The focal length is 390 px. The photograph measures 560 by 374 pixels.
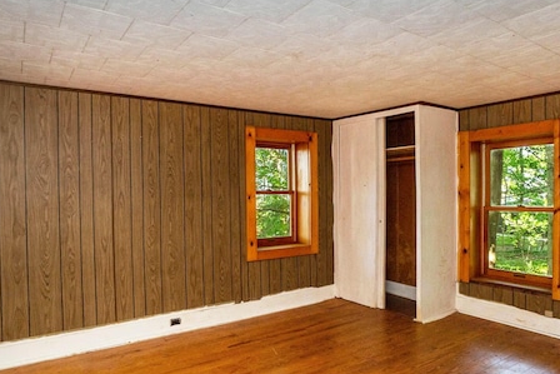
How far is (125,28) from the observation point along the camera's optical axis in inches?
86.0

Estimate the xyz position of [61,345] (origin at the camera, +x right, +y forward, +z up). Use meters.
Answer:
(-1.93, 3.39, -1.40)

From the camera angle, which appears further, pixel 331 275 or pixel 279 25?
pixel 331 275

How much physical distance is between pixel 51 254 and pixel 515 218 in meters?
4.72

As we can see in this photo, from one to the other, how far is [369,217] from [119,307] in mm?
2994

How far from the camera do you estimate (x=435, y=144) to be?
4.45m

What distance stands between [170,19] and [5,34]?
103 cm

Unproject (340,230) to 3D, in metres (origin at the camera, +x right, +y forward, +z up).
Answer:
(0.79, 5.27, -0.58)

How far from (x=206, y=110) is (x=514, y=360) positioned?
12.1ft

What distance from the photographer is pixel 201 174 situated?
4.22 m

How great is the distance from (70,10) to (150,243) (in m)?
2.43

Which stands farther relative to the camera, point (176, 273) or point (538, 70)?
point (176, 273)

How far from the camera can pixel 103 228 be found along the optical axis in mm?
3621

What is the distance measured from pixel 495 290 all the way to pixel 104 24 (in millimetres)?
4498

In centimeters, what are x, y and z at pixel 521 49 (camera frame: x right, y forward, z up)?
(159, 268, 91)

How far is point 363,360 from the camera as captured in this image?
337cm

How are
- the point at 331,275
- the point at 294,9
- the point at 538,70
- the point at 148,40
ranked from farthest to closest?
the point at 331,275
the point at 538,70
the point at 148,40
the point at 294,9

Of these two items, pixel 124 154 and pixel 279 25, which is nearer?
pixel 279 25

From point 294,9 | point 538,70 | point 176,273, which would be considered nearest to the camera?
point 294,9

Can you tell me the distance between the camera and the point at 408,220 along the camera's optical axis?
553 centimetres

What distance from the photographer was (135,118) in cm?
379

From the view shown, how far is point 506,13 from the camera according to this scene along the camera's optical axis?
6.96ft

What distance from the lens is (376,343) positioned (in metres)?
3.75
